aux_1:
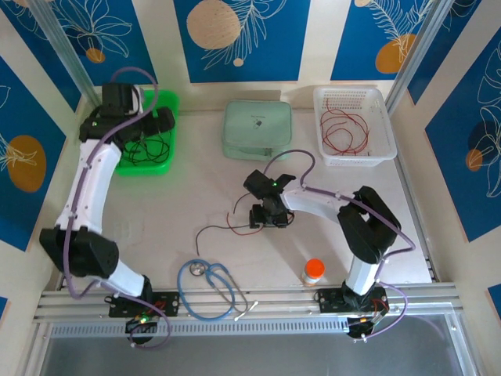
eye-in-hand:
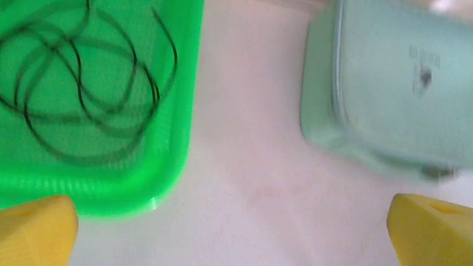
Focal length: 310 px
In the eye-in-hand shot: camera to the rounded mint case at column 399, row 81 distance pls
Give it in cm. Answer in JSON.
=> {"answer_cm": 38.9}
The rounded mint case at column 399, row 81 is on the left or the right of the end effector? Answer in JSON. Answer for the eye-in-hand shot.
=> {"answer": "right"}
